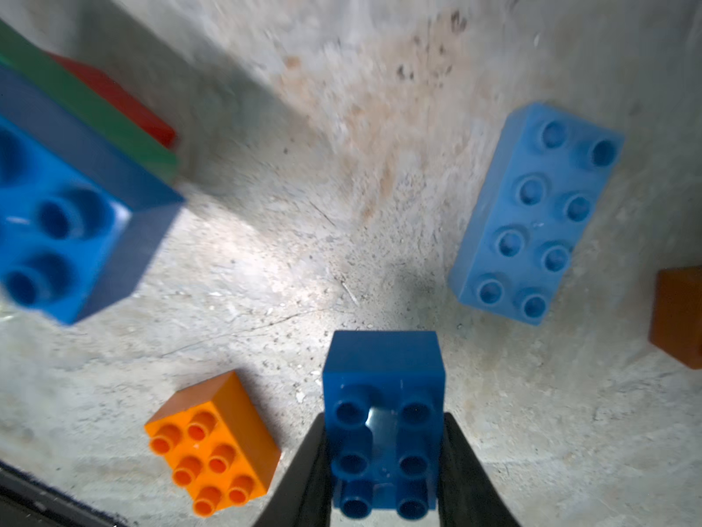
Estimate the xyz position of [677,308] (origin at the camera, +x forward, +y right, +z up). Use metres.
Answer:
(0.105, 0.129, -0.016)

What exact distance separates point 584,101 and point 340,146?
0.296 ft

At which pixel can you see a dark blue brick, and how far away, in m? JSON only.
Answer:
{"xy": [384, 365], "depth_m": 0.077}

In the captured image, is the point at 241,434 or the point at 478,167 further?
the point at 241,434

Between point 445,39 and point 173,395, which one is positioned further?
point 173,395

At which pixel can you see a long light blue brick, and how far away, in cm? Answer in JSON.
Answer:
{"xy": [534, 215], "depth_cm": 9.3}

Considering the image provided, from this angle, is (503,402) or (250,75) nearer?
(250,75)

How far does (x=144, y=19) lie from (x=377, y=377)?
0.13 metres

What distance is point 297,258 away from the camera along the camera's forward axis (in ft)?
0.41

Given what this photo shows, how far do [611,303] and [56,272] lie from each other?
180 mm

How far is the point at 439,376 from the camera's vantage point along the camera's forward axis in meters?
0.07

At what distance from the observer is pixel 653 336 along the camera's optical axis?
117mm

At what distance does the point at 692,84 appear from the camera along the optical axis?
0.311ft

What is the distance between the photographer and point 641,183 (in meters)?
0.10

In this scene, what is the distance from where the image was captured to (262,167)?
0.12 m

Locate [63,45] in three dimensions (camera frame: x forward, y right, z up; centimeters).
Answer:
(11.1, -9.8, 7.0)

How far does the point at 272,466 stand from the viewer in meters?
0.14

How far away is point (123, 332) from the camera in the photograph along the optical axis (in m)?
0.14
